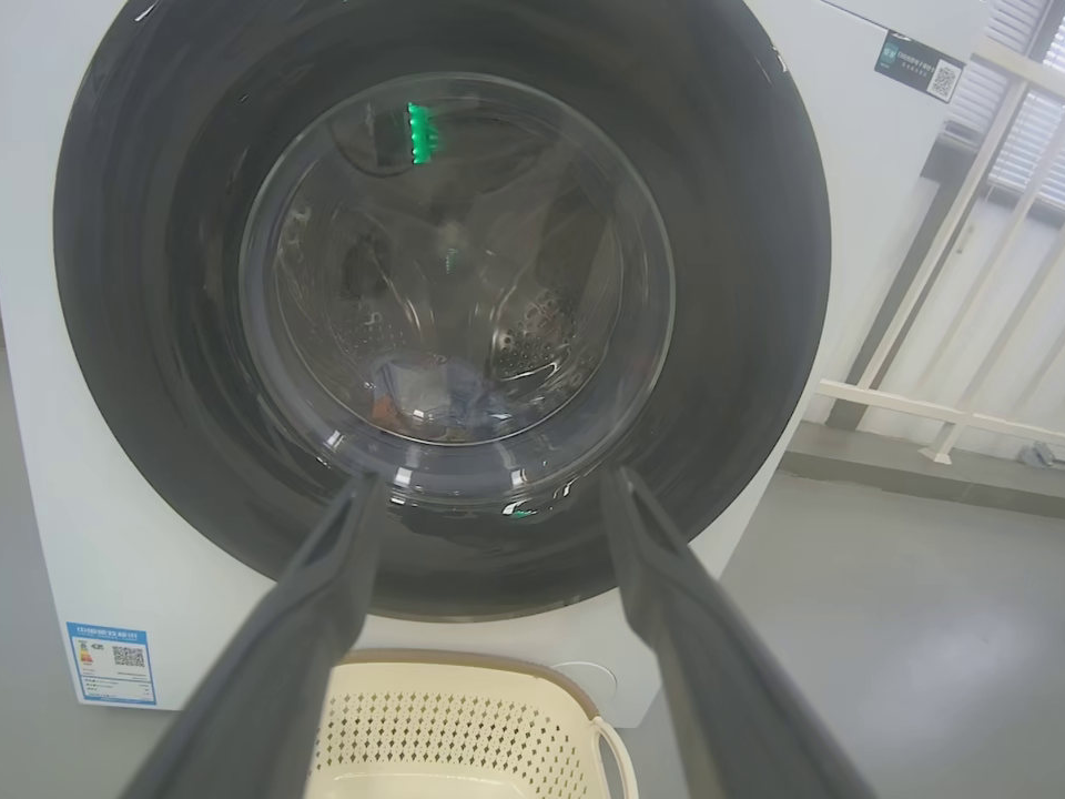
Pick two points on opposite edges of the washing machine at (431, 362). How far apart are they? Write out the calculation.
Actual size: about 54.1 cm
Edge pixels: (9, 362), (818, 362)
Size in the image = 818 - 9 = 809 px
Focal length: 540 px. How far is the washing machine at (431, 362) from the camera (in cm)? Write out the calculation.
Distance from the camera = focal length * actual size / size in the image = 540 * 54.1 / 809 = 36.1 cm
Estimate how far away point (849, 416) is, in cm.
148.2
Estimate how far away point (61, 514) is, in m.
0.40
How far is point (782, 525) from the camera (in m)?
1.11
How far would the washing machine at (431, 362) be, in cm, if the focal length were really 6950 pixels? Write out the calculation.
Distance from the camera = focal length * actual size / size in the image = 6950 * 54.1 / 809 = 464.8 cm
